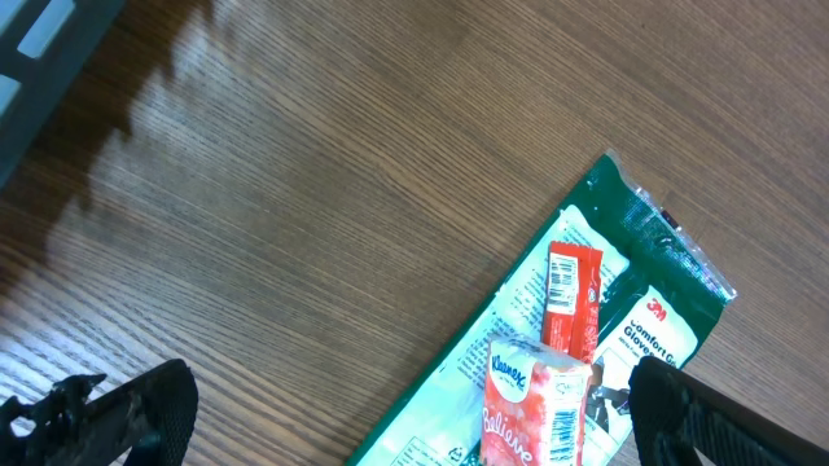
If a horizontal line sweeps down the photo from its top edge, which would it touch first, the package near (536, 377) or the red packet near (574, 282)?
The red packet

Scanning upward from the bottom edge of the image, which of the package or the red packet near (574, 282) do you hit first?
The package

